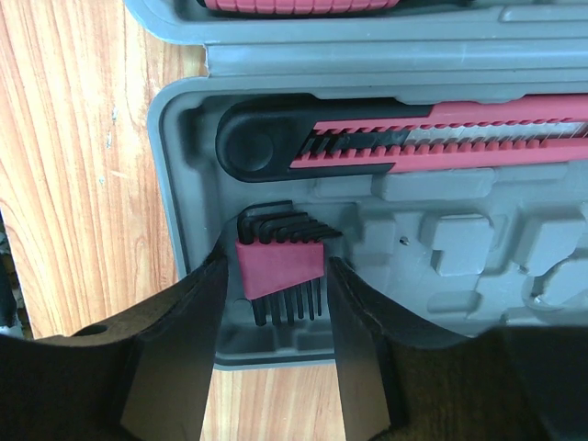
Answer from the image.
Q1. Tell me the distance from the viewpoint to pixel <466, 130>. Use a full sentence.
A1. Measured from the camera, pixel <466, 130> is 11.8 cm away.

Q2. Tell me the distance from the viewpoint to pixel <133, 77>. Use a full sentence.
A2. Measured from the camera, pixel <133, 77> is 11.8 cm away.

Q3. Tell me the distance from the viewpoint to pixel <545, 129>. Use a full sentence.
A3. Measured from the camera, pixel <545, 129> is 12.1 cm away.

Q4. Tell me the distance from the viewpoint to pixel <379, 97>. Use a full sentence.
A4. Measured from the camera, pixel <379, 97> is 11.1 cm away.

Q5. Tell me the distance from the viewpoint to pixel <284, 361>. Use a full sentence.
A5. Measured from the camera, pixel <284, 361> is 15.9 cm away.

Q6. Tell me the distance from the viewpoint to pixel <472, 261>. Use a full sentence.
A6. Measured from the camera, pixel <472, 261> is 14.4 cm away.

